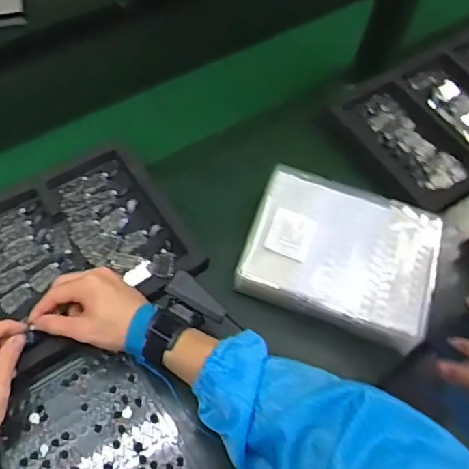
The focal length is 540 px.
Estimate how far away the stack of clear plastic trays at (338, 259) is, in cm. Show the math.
Edge pixels: (252, 221), (434, 290)
Real span ≈ 24.2 cm
Span in pixels = √((434 - 252)² + (290 - 221)²) = 195 px
Distance from the camera = focal length × real span / span in pixels = 540 × 24.2 / 195 = 67.0 cm
